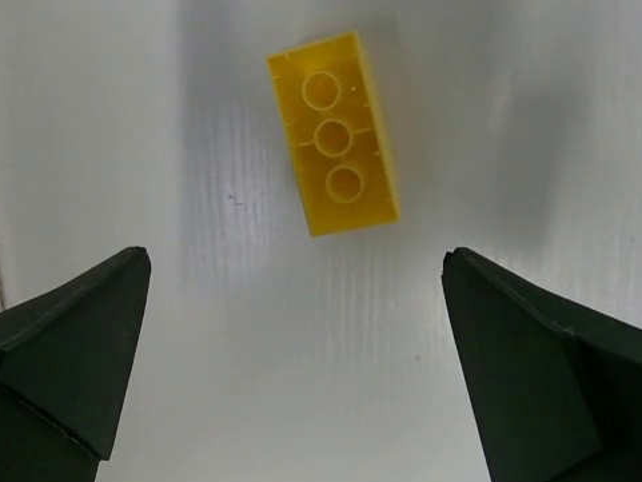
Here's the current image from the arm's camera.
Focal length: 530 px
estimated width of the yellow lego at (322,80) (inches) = 1.3
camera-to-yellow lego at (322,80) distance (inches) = 6.7
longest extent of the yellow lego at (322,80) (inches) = 2.4
